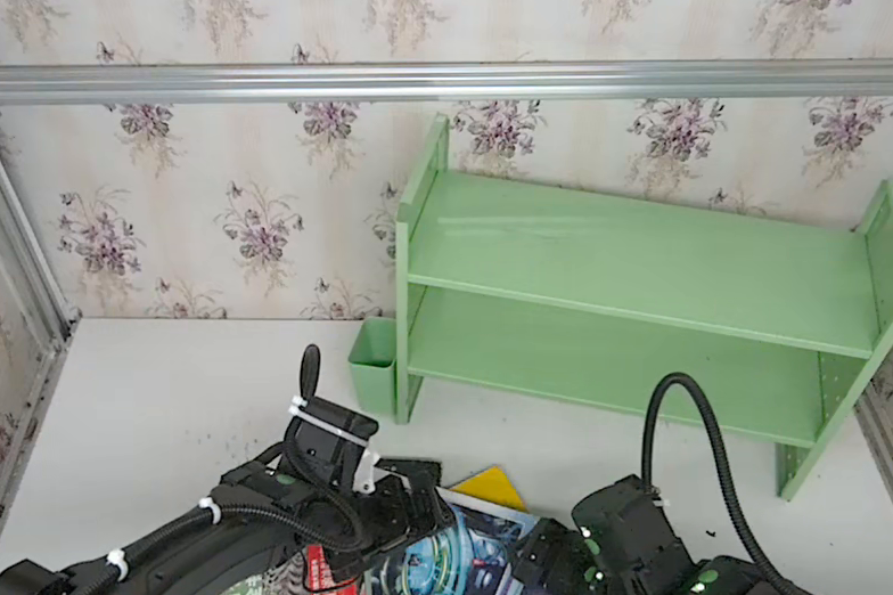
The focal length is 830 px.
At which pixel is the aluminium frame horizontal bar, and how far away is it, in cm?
(293, 82), 101.8 cm
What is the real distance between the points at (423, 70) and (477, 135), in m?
0.122
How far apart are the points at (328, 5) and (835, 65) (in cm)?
60.3
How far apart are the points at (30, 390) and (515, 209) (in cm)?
74.0
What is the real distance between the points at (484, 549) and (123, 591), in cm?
50.2
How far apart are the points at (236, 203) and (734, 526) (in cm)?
81.5
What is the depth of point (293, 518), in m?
0.646
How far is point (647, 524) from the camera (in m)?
0.669
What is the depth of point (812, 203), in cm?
115.2
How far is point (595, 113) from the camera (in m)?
1.074
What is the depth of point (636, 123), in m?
1.079
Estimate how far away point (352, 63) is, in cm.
101.9
